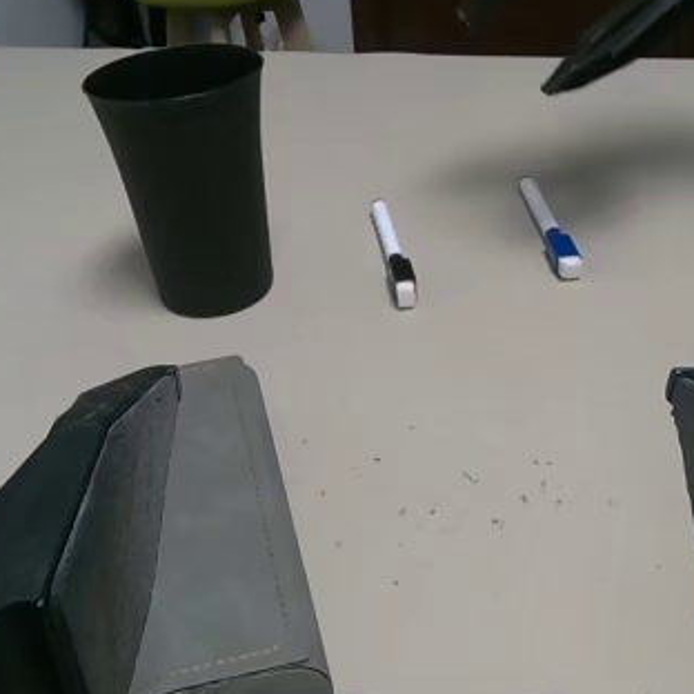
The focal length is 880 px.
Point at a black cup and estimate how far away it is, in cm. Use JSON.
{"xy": [176, 107], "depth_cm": 36.0}
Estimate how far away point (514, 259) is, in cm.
45.3
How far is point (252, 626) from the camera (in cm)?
25.0
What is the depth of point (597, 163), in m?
0.54
